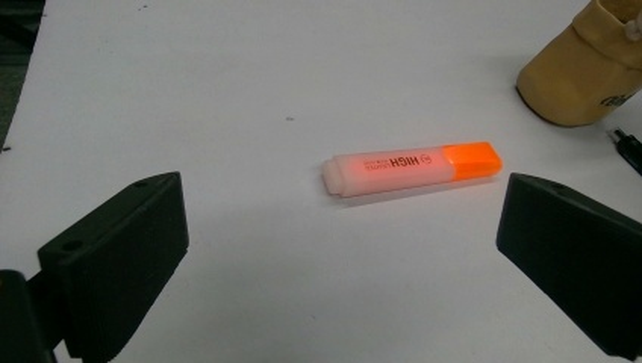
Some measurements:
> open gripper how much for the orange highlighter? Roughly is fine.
2 cm.
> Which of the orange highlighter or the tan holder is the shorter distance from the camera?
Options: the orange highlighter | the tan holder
the orange highlighter
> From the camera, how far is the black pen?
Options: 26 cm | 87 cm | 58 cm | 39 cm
26 cm
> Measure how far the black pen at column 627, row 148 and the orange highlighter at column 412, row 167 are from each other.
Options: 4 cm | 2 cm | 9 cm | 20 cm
20 cm
